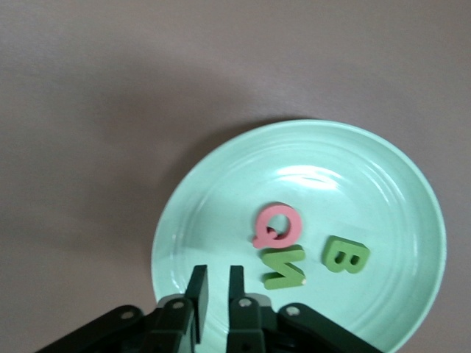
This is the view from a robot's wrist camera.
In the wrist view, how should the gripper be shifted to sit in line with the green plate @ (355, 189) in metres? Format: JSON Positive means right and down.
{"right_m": 0.093, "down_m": -0.047}
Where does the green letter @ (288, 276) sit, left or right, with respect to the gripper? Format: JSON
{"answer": "right"}
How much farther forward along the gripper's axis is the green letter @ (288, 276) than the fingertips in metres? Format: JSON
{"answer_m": 0.040}
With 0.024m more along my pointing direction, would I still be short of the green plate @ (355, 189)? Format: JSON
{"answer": true}
